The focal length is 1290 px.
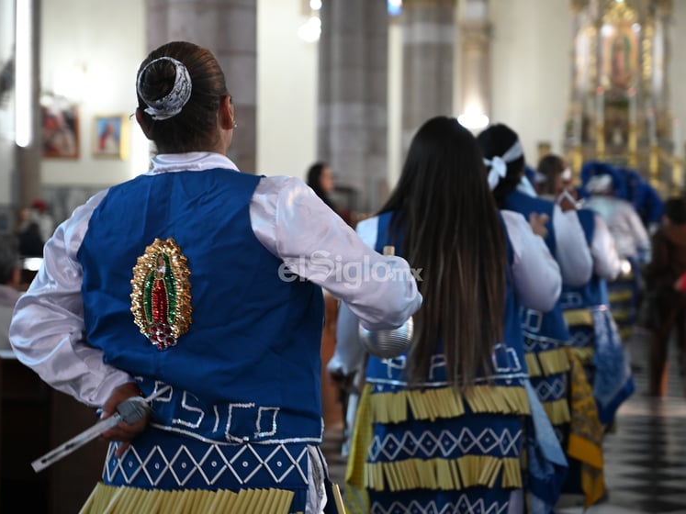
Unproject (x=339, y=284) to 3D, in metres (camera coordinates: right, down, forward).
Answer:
(-0.01, 0.06, 2.62)

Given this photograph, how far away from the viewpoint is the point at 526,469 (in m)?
4.55

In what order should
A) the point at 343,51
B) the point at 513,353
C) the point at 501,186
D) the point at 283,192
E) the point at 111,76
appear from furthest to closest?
the point at 111,76 → the point at 343,51 → the point at 501,186 → the point at 513,353 → the point at 283,192

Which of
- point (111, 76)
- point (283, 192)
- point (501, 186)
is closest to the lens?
point (283, 192)

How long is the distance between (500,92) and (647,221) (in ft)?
66.9

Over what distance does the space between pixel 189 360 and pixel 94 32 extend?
91.5 ft

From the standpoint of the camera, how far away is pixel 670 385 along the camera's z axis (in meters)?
13.1

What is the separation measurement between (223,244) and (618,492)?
17.8ft

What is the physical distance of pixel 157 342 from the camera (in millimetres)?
2694

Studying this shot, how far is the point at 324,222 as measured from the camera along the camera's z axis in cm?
263

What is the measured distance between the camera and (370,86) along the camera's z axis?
1841 centimetres

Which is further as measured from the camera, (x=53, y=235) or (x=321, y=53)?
(x=321, y=53)

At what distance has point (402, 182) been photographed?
4.36 meters

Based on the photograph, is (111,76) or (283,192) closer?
(283,192)

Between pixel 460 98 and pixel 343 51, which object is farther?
pixel 460 98

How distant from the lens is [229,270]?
2651mm

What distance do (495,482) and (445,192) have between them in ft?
3.18

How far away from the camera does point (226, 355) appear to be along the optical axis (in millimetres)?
2649

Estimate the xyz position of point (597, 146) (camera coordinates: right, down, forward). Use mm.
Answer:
(5841, -2541, 29711)

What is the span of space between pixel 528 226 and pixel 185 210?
2026 millimetres

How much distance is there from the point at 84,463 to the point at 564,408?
82.6 inches

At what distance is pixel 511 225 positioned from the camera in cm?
441

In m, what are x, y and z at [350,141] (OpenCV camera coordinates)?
(0.10, -1.62, 18.22)
